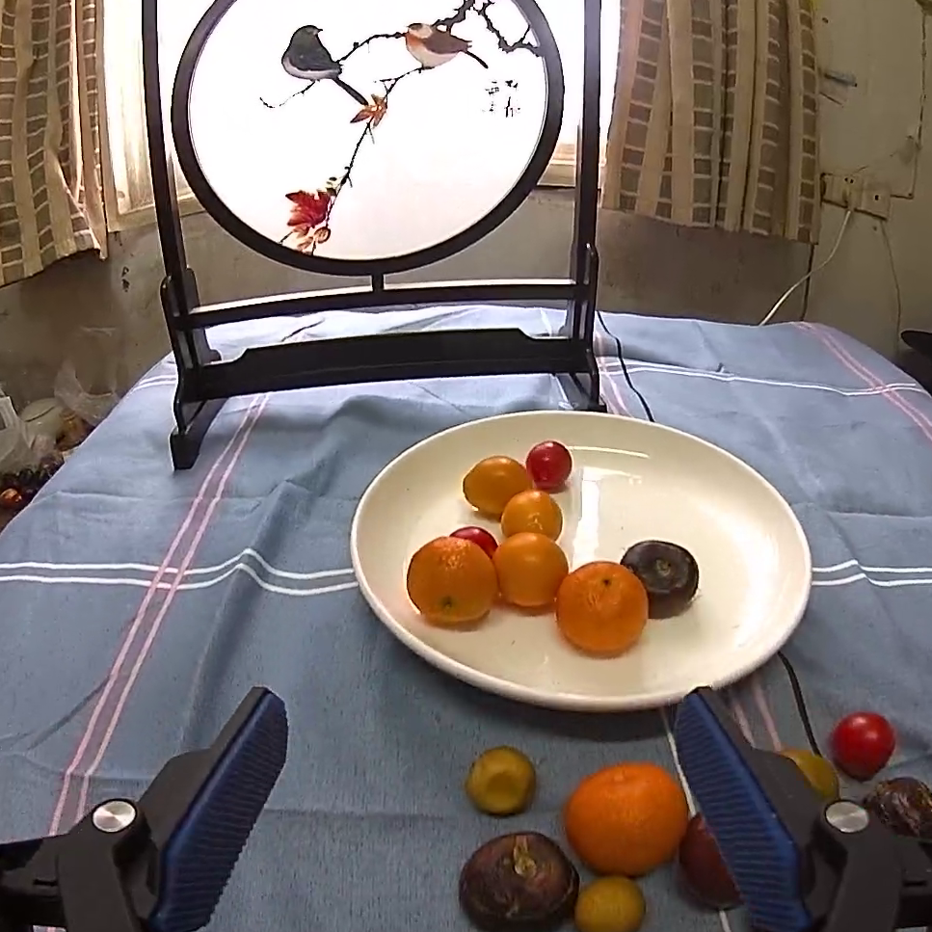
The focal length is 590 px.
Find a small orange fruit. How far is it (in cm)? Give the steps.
Pixel: (602, 602)
Endpoints: (602, 562), (602, 655)
Apparent size = 655 - 562 = 93 px
Real size ~ 4.4 cm
Depth = focal length * real size / apparent size = 590 * 4.4 / 93 = 27.9 cm
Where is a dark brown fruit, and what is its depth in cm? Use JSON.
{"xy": [517, 881], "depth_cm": 18.0}
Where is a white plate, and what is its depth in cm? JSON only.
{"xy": [645, 481], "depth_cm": 39.4}
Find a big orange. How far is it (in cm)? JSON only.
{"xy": [624, 816], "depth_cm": 18.5}
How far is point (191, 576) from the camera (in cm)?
32.7
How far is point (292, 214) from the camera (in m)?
0.393
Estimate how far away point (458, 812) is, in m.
0.221
